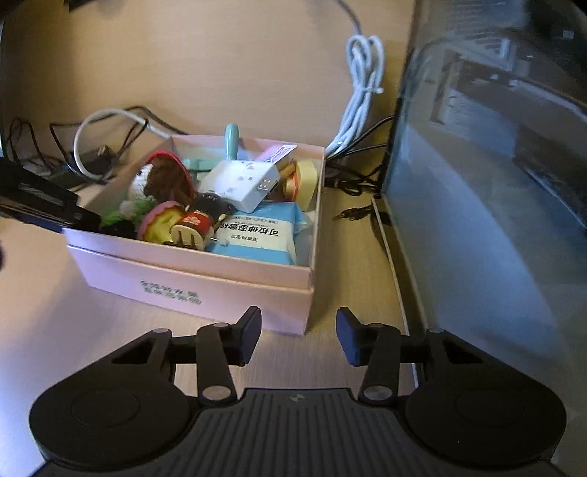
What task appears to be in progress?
The open gripper faces a box of assorted items, possibly to pick something from it or place something in it, but the exact task is not clear.
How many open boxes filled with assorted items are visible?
One open box.
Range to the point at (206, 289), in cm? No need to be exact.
18 cm
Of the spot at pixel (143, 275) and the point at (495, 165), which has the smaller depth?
The point at (495, 165)
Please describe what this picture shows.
A pale box filled with assorted small items, including a figurine and a blue packet, stands on a table in front of a black gripper, with cables behind it and a large grey panel-like object to the right.
